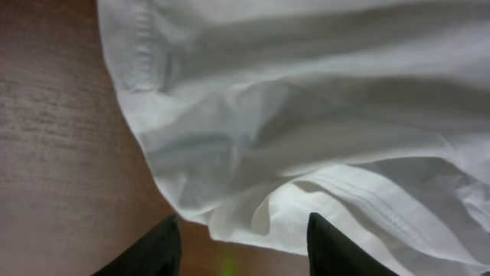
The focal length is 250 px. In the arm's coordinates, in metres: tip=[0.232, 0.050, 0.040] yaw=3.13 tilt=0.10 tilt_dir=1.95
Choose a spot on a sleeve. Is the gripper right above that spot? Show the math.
Sleeve: at (178, 167)
Where the gripper would land: (241, 157)
Gap right in the image: about -0.035 m
Gap up in the image: about -0.005 m
Image right, in the arm's axes = (cos(yaw), sin(yaw)) = (cos(3.13), sin(3.13)) = (-1.000, 0.012)
Image up, in the arm's axes = (-sin(yaw), cos(yaw)) = (-0.012, -1.000)
Move = gap right * image right + gap up * image up = -0.035 * (-1.000, 0.012) + (-0.005) * (-0.012, -1.000) = (0.035, 0.005) m
Goal = tip + move = (0.232, 0.050) + (0.035, 0.005) = (0.267, 0.055) m
Distance to move = sqrt(0.035^2 + 0.005^2) = 0.035 m
Lined up (within 0.02 m)? 0.035 >= 0.02, so no
